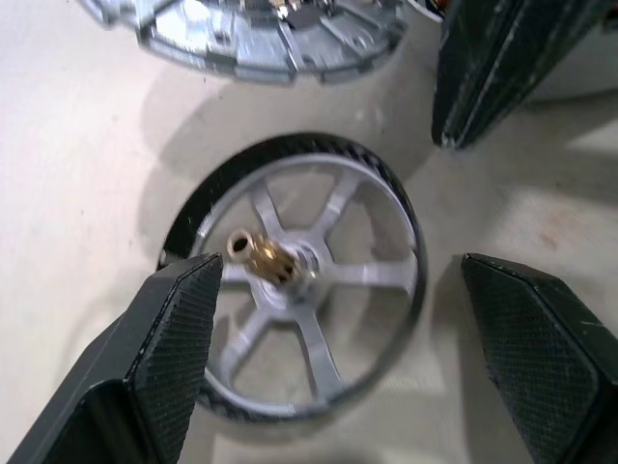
Q1. Estimate how far from the lens the spoked rotor seen at (298, 281) is. Tell me briefly.
A1. Around 11.0 cm.

Q2. how far away is point (474, 403) from the camera in this shot
Tell me briefly.
A2. 9.4 cm.

Q3. Which sits closer to the camera, point (457, 407) or point (100, 161), in this frame? Tell me briefly.
A3. Point (457, 407) is the nearer one.

Q4. Using depth, how far is the spoked rotor seen at (298, 281) from point (443, 309)? Tell me briefly.
A4. Best guess: 4.1 cm.

Q5. What's the depth of point (463, 279) in this frame? Tell me briefly.
A5. It's roughly 10.3 cm from the lens.

